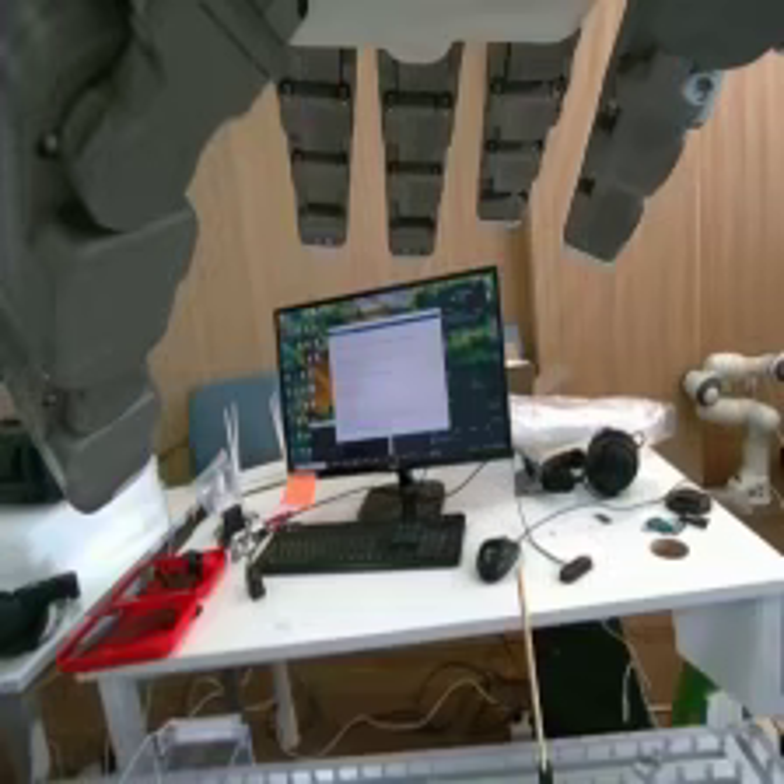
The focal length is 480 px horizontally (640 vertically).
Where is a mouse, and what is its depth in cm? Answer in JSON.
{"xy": [498, 558], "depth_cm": 85.1}
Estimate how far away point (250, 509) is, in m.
1.327
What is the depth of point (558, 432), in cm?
112.5
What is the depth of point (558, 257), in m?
2.510
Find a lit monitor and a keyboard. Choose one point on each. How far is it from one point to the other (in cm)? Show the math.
Lit monitor: at (393, 383), depth ≈ 112.8 cm
Keyboard: at (365, 544), depth ≈ 100.4 cm
Gap in the image plane ≈ 26.1 cm
Depth gap = 112.8 - 100.4 = 12.4 cm
Distance = √(gap in the image plane² + depth gap²) = √(26.1² + 12.4²) = 28.9 cm
